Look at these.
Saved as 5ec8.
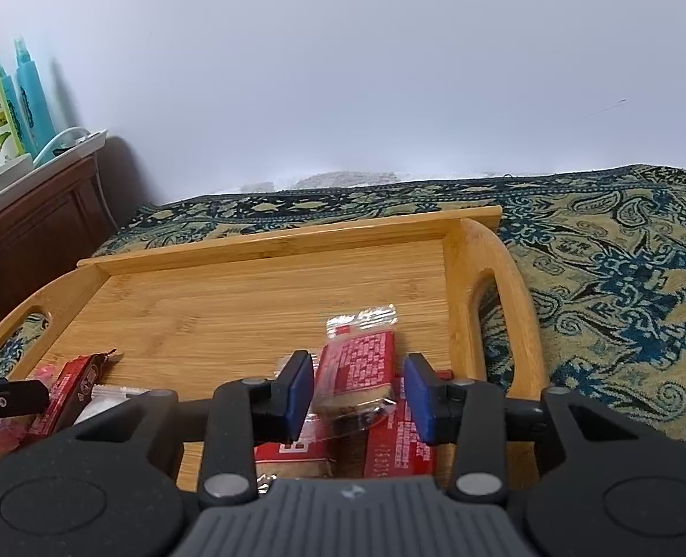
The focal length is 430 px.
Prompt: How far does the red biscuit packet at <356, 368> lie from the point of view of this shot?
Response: 18.3 centimetres

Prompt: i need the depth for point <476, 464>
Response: 6.4 centimetres

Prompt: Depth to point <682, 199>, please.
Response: 29.7 centimetres

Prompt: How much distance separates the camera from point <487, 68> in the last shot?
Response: 41.2 centimetres

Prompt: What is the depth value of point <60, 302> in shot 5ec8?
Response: 31.6 centimetres

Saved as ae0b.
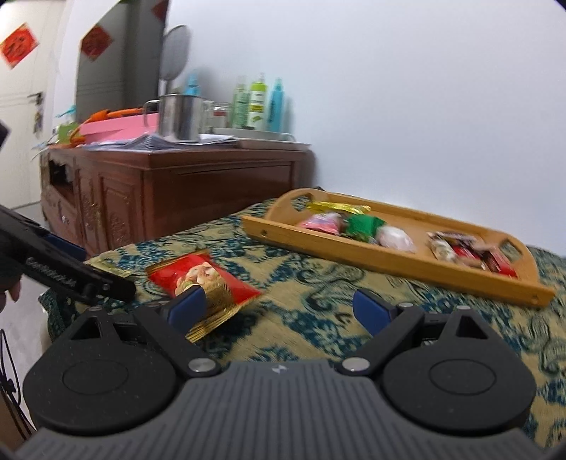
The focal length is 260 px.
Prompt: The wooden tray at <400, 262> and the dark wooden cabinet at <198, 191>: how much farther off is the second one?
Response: 19.6 centimetres

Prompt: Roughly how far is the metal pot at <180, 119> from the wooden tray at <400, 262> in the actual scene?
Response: 42.6 centimetres

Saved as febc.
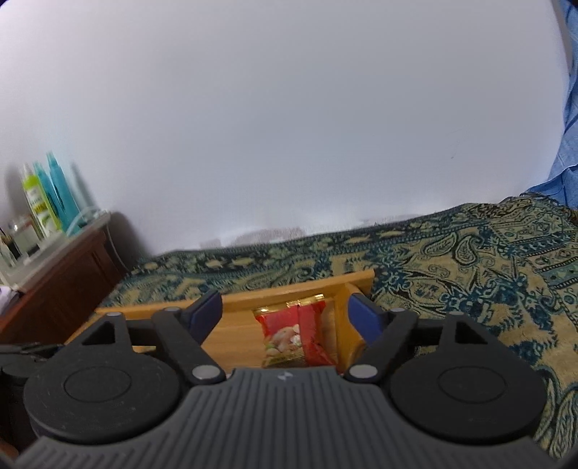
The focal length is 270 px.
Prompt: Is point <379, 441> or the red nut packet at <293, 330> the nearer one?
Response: Point <379, 441>

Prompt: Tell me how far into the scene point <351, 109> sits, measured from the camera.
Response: 37.2 centimetres

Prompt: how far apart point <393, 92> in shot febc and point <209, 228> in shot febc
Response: 41.2 centimetres

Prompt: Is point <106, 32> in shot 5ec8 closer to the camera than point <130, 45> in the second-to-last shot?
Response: Yes

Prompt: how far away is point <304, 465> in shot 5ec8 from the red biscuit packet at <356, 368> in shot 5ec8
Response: 4.7 centimetres

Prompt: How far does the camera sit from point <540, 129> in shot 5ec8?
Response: 43.3 centimetres

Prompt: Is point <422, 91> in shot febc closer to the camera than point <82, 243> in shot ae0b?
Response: Yes

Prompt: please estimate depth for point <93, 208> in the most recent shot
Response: 54.2 centimetres

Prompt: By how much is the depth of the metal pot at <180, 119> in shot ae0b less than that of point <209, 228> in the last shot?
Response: 8.4 centimetres

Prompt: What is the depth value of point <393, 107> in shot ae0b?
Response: 61.8 centimetres

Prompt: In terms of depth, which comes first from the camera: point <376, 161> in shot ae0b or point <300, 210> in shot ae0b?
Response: Point <300, 210> in shot ae0b

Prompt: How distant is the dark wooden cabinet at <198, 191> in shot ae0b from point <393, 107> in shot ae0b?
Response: 54.9 centimetres

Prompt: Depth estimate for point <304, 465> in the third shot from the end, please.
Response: 15.9 centimetres

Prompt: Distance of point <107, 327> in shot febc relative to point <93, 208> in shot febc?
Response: 63.4 centimetres

